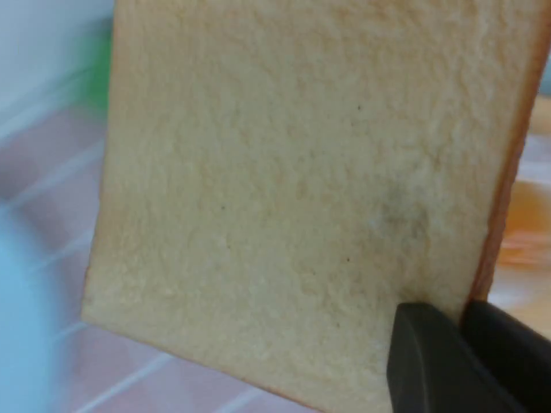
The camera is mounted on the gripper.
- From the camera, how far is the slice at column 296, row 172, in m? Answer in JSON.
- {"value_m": 0.119}
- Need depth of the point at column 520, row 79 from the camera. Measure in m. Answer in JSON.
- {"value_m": 0.105}
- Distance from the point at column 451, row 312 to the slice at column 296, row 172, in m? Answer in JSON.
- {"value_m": 0.044}
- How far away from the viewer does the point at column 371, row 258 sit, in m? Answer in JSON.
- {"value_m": 0.115}
